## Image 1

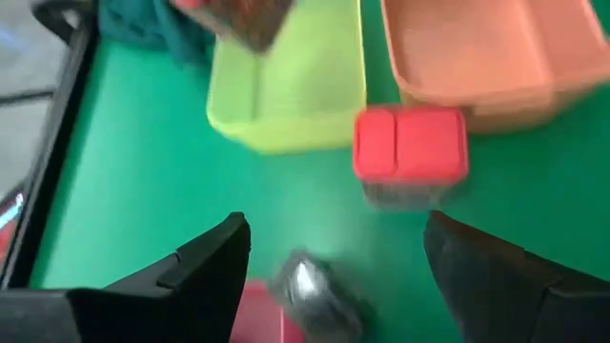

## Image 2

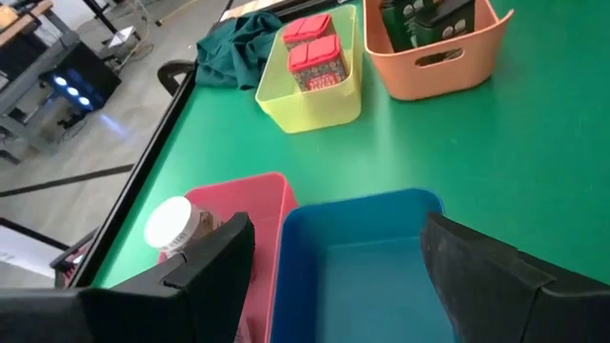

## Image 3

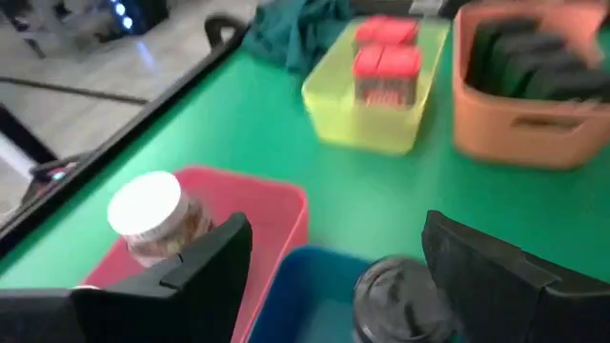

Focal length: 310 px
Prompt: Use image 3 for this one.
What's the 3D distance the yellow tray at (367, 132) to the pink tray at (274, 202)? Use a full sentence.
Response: From the yellow tray at (367, 132) to the pink tray at (274, 202) it is 13.2 centimeters.

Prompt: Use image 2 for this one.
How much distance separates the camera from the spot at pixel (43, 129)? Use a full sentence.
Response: Along the camera's viewing axis, the spot at pixel (43, 129) is 304.6 centimeters out.

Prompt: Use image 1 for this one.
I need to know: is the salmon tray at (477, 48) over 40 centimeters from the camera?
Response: No

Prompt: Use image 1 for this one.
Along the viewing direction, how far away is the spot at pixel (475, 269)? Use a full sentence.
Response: Relative to the camera, the spot at pixel (475, 269) sits at a depth of 7.7 centimeters.

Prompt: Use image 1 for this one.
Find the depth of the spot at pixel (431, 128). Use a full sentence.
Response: The distance between the lens and the spot at pixel (431, 128) is 18.1 centimeters.

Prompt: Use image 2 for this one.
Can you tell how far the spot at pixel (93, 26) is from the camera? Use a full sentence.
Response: The distance from the camera to the spot at pixel (93, 26) is 373.5 centimeters.

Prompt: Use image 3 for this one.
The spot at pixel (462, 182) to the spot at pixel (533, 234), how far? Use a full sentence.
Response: The direct distance between the spot at pixel (462, 182) and the spot at pixel (533, 234) works out to 7.2 centimeters.

